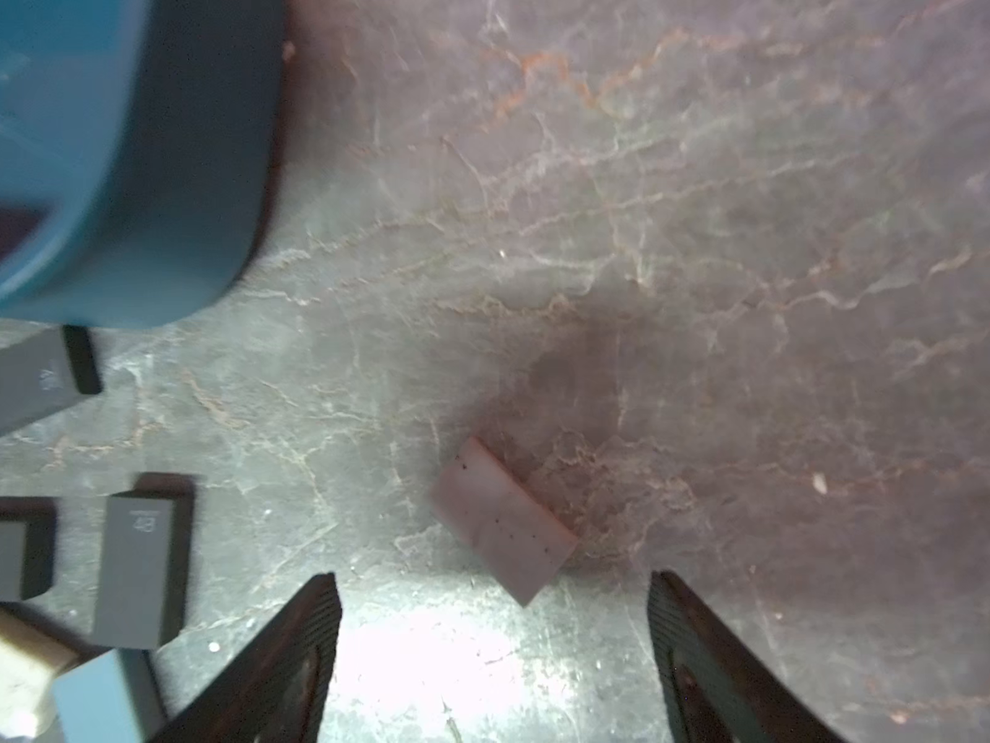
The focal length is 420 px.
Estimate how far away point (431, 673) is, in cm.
13.5
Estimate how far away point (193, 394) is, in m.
0.150
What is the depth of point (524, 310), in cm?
14.3
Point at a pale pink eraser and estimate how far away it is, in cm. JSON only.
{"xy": [513, 532], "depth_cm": 13.5}
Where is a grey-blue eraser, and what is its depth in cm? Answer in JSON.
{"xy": [104, 695], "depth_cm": 13.4}
